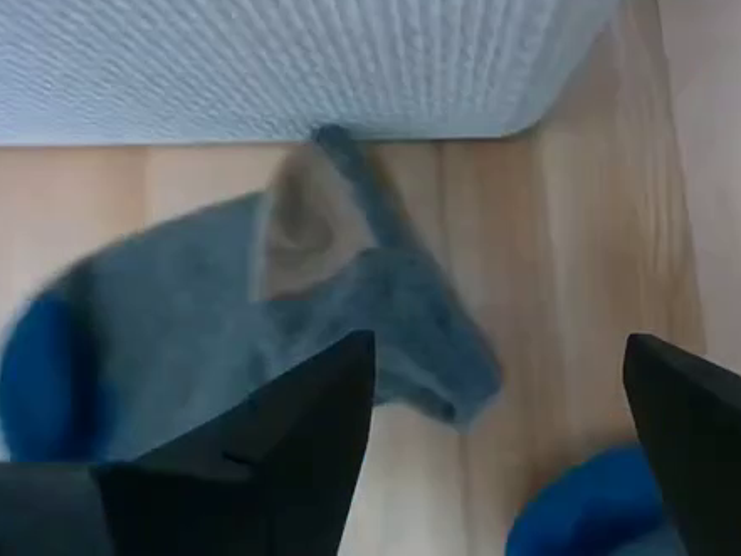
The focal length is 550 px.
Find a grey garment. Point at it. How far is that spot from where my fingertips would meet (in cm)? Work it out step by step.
Where the fingertips would meet: pixel (502, 354), depth ≈ 11.0 cm
Grey garment: pixel (195, 345), depth ≈ 17.2 cm
Ahead = object depth - fingertip depth = 17.2 - 11.0 = 6.2 cm
Right of the fingertips ≈ -9.1 cm
Down from the fingertips ≈ 0.8 cm
Distance = √(ahead² + right² + down²) = √(6.2² + (-9.1)² + 0.8²) = 11.0 cm
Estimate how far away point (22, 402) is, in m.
0.155
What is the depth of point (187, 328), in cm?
17.3
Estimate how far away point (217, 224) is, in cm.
17.6
